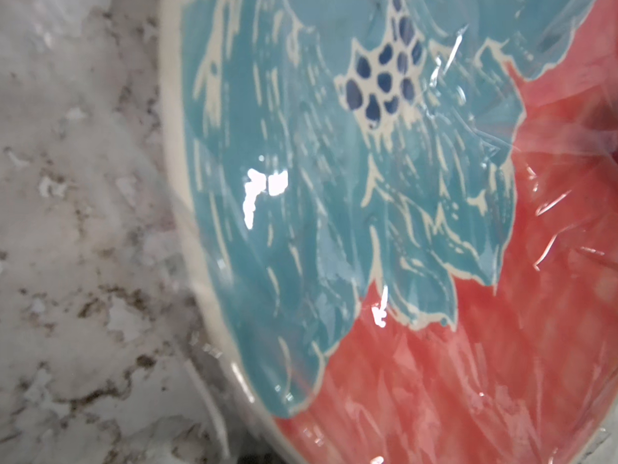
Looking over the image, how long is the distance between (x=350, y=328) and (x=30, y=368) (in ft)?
0.27

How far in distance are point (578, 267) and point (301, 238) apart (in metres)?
0.13

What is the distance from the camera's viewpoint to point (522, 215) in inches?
5.90

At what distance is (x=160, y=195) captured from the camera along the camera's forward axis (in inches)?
3.10

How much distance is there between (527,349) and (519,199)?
57 millimetres

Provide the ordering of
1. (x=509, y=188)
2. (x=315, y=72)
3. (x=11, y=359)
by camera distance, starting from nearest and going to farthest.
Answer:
(x=11, y=359) → (x=315, y=72) → (x=509, y=188)

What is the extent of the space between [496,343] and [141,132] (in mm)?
143

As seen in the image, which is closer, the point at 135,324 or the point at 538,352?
the point at 135,324

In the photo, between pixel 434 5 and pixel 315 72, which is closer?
pixel 315 72

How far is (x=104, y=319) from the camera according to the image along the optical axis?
0.07 meters

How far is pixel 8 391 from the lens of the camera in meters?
0.06

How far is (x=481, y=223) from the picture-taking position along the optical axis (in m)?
0.14

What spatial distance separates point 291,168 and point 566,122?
0.14m

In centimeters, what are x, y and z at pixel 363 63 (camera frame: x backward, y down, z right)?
(-10.1, -4.4, 1.5)

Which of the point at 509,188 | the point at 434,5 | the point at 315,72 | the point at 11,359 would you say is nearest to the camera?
the point at 11,359

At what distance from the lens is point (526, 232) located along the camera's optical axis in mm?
151

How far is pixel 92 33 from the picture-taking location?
0.233 ft

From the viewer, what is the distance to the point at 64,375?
0.07 m

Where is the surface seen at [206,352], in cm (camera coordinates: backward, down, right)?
(-8.6, 3.0, -2.8)

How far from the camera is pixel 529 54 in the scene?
14.7 cm

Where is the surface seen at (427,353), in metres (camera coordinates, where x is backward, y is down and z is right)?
(-0.121, 0.039, 0.040)
